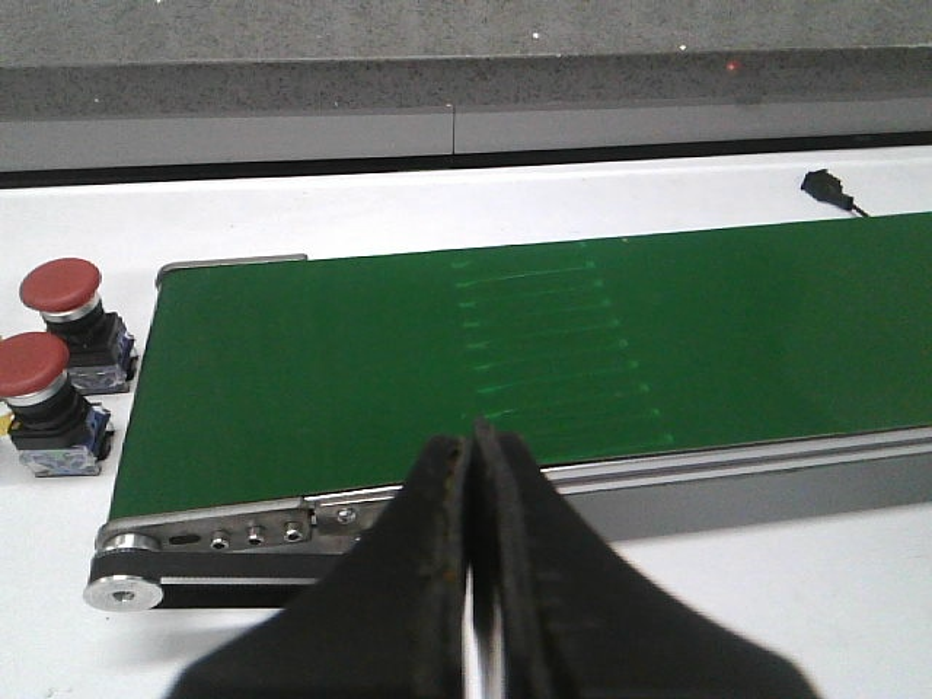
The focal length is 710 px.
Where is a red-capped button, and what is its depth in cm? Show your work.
Position in the image: (63, 284)
Endpoints: (21, 285), (98, 285)
Apparent span = 98 - 21 = 77 px
Actual span ≈ 3.7 cm
Distance from the camera = focal length × actual span / apparent span = 710 × 3.7 / 77 = 34.1 cm
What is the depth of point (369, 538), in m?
0.082
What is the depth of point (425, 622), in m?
0.064
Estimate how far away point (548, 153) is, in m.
0.593
